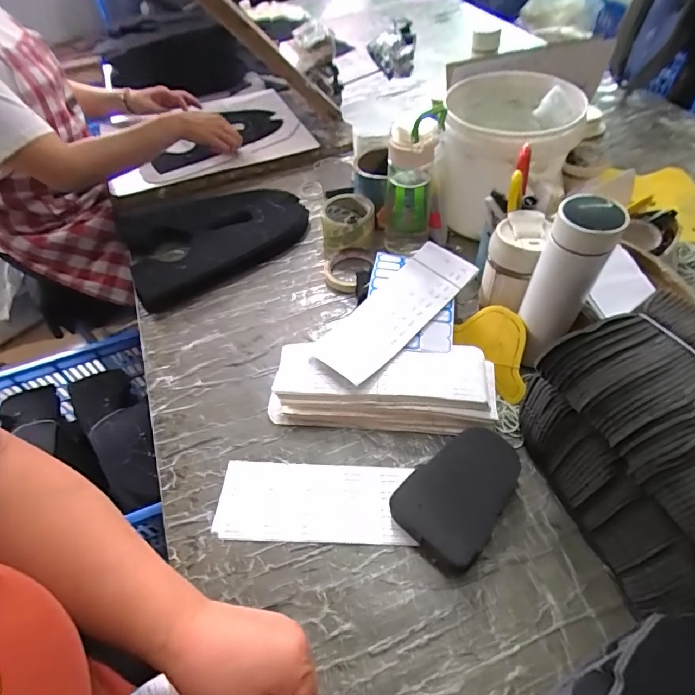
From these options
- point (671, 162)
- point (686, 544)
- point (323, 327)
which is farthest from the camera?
point (671, 162)

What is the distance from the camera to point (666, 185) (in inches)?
29.95

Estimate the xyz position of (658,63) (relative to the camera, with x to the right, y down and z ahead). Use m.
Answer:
(0.712, -0.649, 0.982)

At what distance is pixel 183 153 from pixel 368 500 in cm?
82.2

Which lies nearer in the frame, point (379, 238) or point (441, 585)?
point (441, 585)

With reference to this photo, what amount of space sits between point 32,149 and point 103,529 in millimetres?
690

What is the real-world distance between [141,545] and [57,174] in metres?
0.724

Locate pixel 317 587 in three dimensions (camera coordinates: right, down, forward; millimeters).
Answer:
(-31, 244, 436)

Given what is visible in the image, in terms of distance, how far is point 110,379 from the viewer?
858mm

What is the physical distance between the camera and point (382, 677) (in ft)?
1.267

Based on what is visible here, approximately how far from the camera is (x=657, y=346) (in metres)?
0.374

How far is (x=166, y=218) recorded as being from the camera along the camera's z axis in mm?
804

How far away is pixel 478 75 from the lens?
69.9 cm

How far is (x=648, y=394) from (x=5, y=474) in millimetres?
492

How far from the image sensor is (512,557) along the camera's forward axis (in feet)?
1.453

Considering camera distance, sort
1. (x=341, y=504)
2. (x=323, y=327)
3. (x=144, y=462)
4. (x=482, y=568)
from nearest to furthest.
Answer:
1. (x=482, y=568)
2. (x=341, y=504)
3. (x=323, y=327)
4. (x=144, y=462)

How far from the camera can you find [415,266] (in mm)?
631

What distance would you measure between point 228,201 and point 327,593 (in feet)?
2.245

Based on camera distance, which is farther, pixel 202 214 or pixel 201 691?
pixel 202 214

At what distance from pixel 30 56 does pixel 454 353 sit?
899 mm

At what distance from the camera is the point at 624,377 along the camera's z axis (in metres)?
0.360

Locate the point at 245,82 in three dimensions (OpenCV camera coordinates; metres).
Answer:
(-0.290, -0.755, 1.222)

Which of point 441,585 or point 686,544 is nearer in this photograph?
point 686,544
